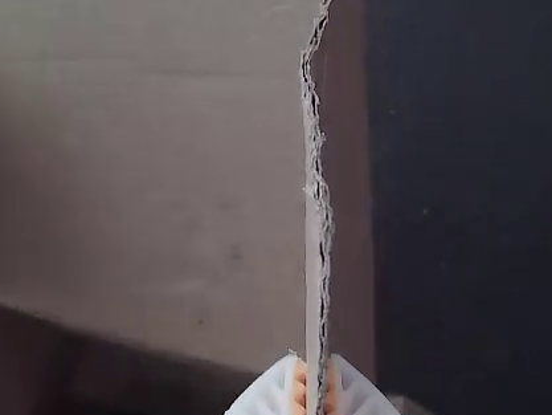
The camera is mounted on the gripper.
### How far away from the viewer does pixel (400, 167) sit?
approx. 12.2 in

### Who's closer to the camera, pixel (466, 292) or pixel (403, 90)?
pixel (466, 292)

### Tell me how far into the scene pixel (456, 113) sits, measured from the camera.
approx. 12.3 in

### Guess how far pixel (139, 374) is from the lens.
approx. 11.5 in

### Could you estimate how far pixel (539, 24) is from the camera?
approx. 12.3 in

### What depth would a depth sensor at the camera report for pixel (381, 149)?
approx. 12.5 in

